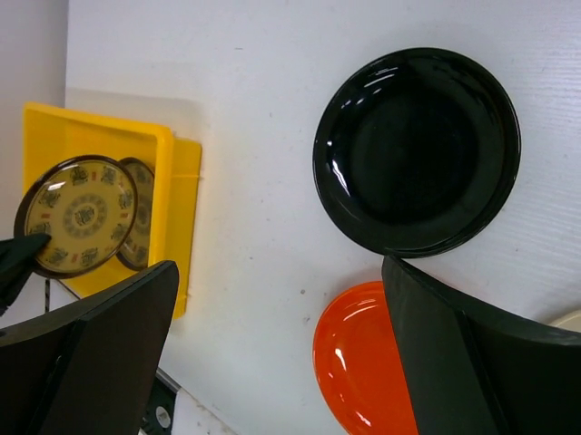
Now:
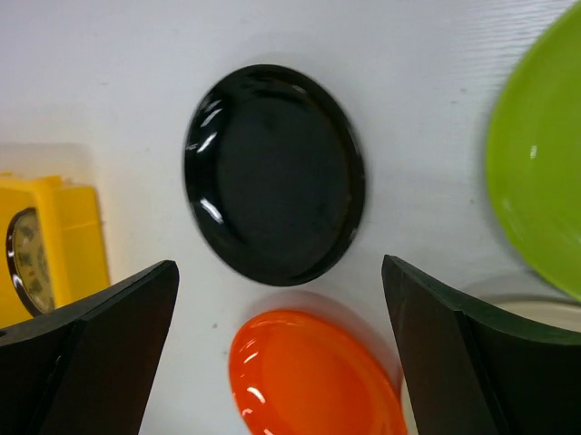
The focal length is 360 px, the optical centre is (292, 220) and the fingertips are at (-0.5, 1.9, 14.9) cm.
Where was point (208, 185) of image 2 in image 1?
[339, 150]
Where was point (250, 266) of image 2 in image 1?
[363, 234]
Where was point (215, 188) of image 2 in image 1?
[346, 154]
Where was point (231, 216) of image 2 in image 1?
[358, 184]
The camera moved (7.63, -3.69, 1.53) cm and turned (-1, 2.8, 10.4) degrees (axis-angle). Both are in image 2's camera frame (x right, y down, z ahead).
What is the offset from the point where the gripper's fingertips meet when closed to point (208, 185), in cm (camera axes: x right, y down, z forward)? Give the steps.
In image 1: (339, 150)
Lens distortion: small
Corrected for the turn = (339, 150) rotated by (1, -2.8, -10.4) degrees = (308, 138)
Shift in x = 308 - 208 = 100 px
Pixels from centre = 308 - 292 = 16 px
Depth = (focal length * move right - pixels from centre * move ahead) / shift = (360 * 7.63 - 16 * 1.53) / 100 = (2746.8 - 24.48) / 100 = 2722.32 / 100 = 27.2 cm
Right of the camera = (x - centre x) * depth / focal length = (208 - 292) * 27.2 / 360 = -6.3 cm
Down from the camera = (y - centre y) * depth / focal length = (185 - 220) * 27.2 / 360 = -2.6 cm
From the fingertips = (right, down, depth) - fingertips = (-6.3, -2.6, 27.2) - (-0.5, 1.9, 14.9) = (-5.8, -4.5, 12.3) cm
Is that point where the fingertips would close? no
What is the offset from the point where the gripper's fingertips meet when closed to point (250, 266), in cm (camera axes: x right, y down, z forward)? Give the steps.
In image 1: (363, 234)
Lens distortion: small
Corrected for the turn = (363, 234) rotated by (1, -2.8, -10.4) degrees = (346, 216)
Shift in x = 346 - 250 = 96 px
Pixels from centre = 346 - 292 = 54 px
Depth = (focal length * move right - pixels from centre * move ahead) / shift = (360 * 7.63 - 54 * 1.53) / 96 = (2746.8 - 82.62) / 96 = 2664.18 / 96 = 27.8 cm
Right of the camera = (x - centre x) * depth / focal length = (250 - 292) * 27.8 / 360 = -3.2 cm
Down from the camera = (y - centre y) * depth / focal length = (266 - 220) * 27.8 / 360 = 3.6 cm
From the fingertips = (right, down, depth) - fingertips = (-3.2, 3.6, 27.8) - (-0.5, 1.9, 14.9) = (-2.7, 1.7, 12.9) cm
Is that point where the fingertips would close? no
